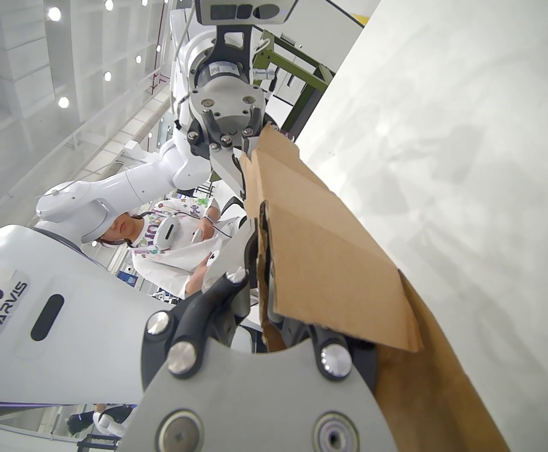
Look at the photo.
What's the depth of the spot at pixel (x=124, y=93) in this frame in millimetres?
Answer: around 5420 mm
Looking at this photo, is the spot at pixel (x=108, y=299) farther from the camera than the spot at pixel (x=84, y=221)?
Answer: no
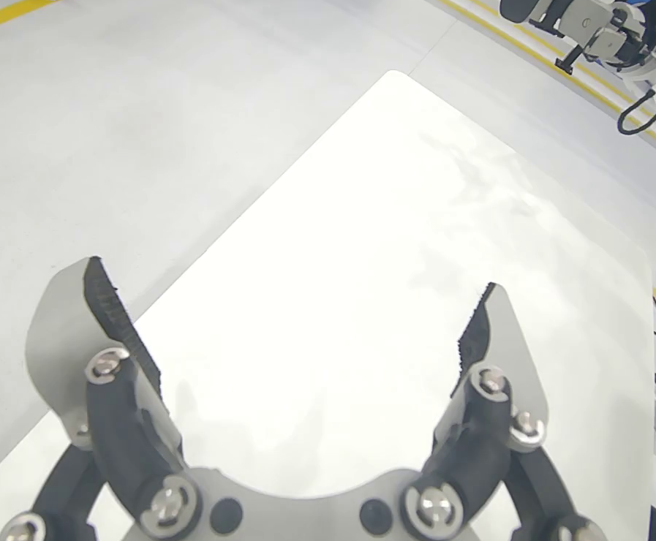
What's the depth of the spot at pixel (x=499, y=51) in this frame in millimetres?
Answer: around 2352 mm
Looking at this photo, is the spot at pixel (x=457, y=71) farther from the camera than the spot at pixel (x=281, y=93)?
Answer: yes
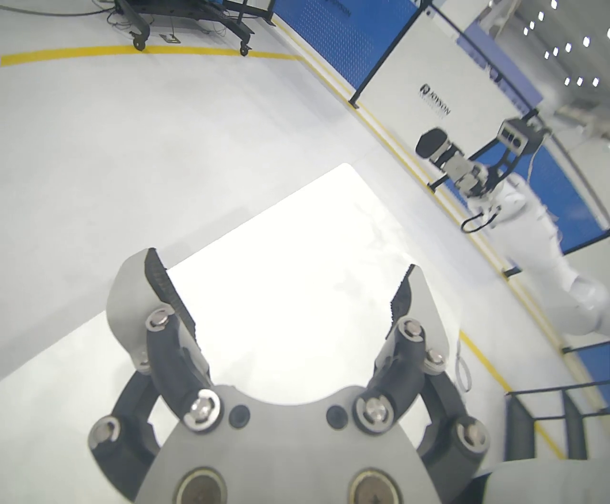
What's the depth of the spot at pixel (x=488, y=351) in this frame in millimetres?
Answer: around 1809 mm
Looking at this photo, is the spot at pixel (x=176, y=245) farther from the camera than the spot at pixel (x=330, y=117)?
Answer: no
